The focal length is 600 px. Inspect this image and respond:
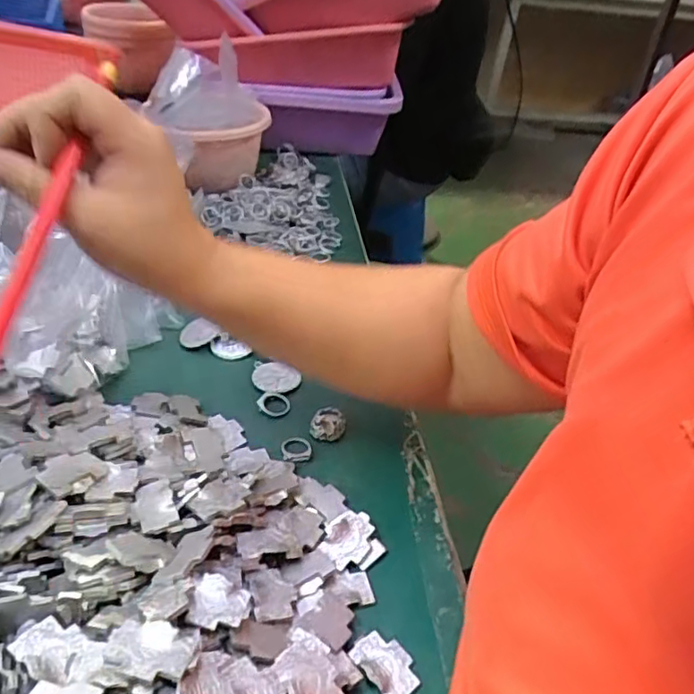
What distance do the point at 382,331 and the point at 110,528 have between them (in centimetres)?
18.4

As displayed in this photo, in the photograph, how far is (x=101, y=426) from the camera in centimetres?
39.9

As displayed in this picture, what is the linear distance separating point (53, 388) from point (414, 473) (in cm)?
26.9

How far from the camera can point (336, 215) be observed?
2.212ft

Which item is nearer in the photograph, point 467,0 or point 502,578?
point 502,578

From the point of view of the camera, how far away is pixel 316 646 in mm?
297

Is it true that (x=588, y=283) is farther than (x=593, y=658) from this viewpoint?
Yes

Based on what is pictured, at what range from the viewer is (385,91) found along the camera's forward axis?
0.728 metres

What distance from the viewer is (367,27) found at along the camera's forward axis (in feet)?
2.031

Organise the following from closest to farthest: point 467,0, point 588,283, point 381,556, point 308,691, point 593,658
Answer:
1. point 593,658
2. point 588,283
3. point 308,691
4. point 381,556
5. point 467,0

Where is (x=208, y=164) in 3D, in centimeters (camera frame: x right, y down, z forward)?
(-14.8, -19.6, 64.5)

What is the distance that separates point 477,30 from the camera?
104.9cm

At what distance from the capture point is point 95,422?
40.6cm

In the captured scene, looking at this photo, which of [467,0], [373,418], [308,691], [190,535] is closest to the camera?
[308,691]

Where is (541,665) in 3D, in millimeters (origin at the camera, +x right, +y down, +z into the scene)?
(68, 111, 210)

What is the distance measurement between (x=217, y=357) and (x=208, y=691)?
28.6 centimetres

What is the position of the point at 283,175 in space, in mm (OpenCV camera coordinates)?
(-75, -205, 721)

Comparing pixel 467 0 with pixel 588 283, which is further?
pixel 467 0

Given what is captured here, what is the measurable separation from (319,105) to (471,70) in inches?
19.43

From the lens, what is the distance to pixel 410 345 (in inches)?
14.32

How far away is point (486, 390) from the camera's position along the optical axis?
356 mm

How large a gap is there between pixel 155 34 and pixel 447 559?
32.03 inches

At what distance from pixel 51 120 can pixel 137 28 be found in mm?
667
